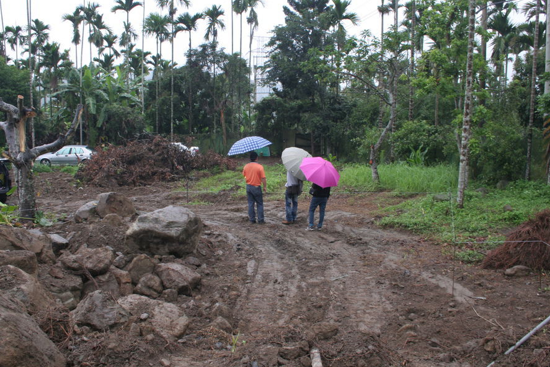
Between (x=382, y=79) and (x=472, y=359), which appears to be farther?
(x=382, y=79)

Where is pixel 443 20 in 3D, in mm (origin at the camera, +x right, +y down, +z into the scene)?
(4557, -4402, 11765)

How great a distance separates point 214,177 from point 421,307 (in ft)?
49.5

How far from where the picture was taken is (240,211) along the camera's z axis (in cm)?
1242

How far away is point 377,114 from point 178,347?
2022cm

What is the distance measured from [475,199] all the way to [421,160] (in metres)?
5.57

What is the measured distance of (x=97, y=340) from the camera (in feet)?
14.1

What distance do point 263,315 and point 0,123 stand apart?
7.51m

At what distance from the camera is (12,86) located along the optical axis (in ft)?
91.5

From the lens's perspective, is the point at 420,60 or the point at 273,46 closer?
the point at 420,60

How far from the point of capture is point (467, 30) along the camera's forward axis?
11601 millimetres

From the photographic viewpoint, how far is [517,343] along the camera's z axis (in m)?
4.10

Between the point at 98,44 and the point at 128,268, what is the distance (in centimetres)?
4313

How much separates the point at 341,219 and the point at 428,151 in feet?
28.2

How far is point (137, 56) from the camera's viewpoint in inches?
1790

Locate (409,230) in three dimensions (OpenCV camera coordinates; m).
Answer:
(2.92, 1.03, 9.52)

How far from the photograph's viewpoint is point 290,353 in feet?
14.0

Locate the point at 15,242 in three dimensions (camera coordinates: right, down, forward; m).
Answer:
(-3.69, 0.84, 6.14)

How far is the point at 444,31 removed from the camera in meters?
11.9

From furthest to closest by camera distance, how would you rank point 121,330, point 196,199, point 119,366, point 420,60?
1. point 196,199
2. point 420,60
3. point 121,330
4. point 119,366

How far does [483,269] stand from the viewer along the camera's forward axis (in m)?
6.66

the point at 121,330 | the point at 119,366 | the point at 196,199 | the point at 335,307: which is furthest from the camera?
the point at 196,199
